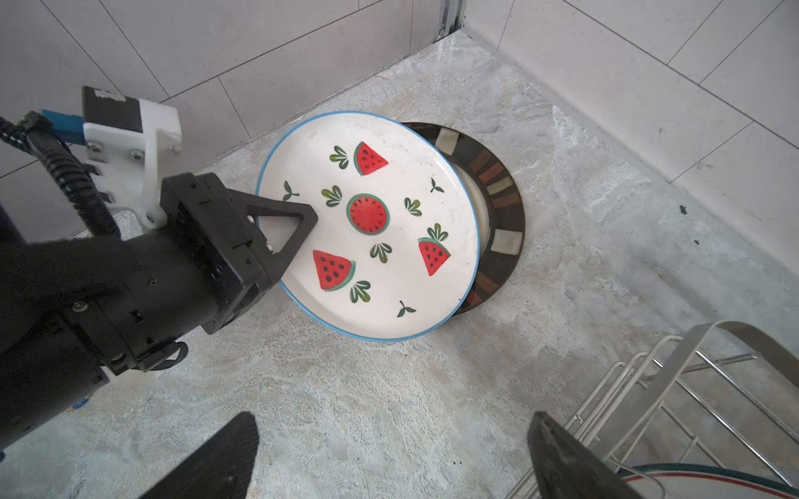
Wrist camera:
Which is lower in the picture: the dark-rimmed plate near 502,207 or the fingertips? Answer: the fingertips
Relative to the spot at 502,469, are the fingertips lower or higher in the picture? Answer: higher
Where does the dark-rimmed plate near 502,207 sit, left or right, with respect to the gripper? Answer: right
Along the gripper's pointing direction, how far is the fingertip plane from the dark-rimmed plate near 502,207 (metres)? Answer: 0.230 metres
